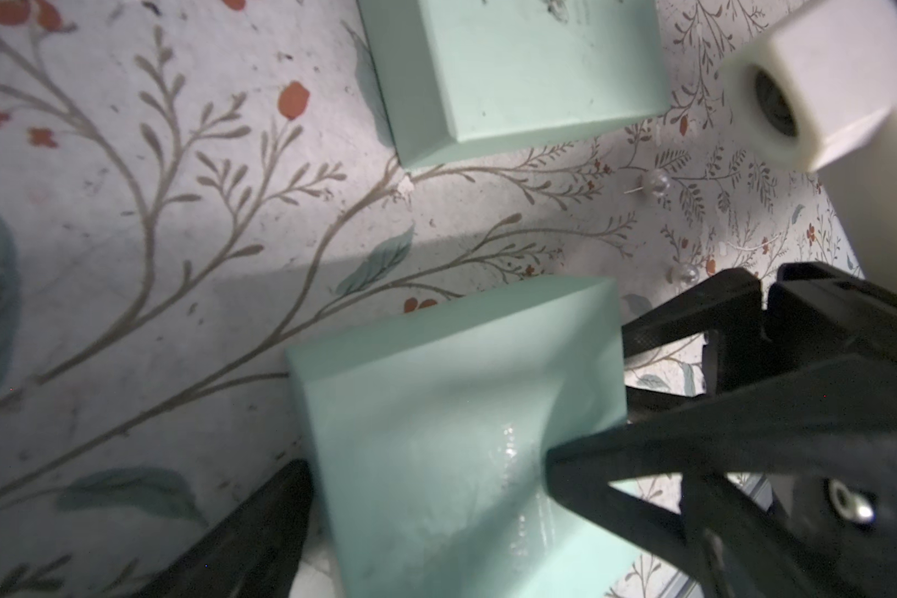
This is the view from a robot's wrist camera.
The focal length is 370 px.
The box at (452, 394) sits 28 millimeters from the gripper's fingertips.
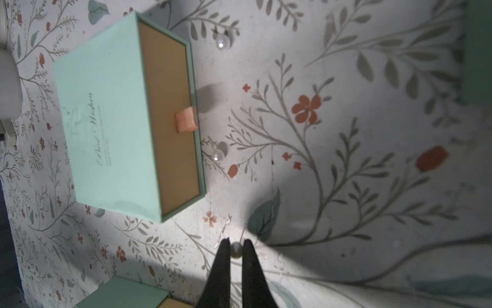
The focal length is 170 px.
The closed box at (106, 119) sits 99 millimeters from the gripper's fingertips.
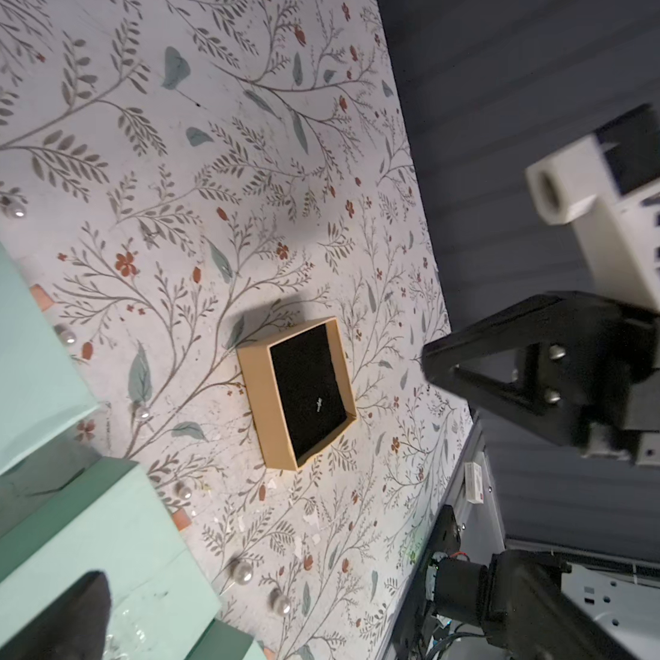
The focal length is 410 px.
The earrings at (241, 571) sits 194 millimeters from the gripper's fingertips.
